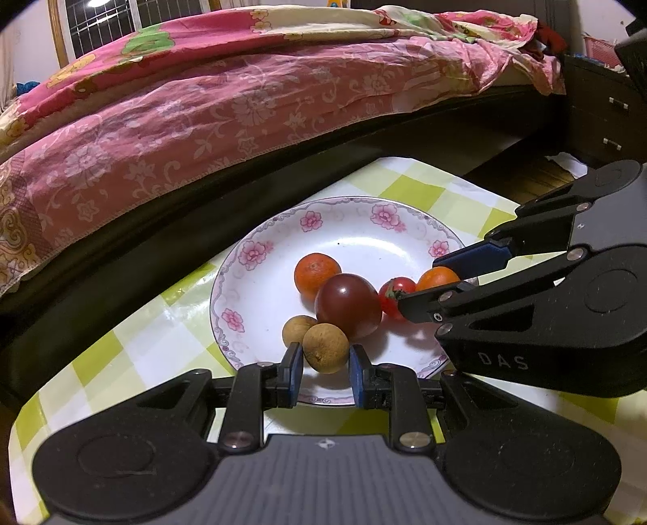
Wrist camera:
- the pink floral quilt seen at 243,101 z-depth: 0.231 m
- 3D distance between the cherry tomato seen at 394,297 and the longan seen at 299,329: 0.059 m
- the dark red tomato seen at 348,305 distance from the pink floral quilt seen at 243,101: 0.207 m
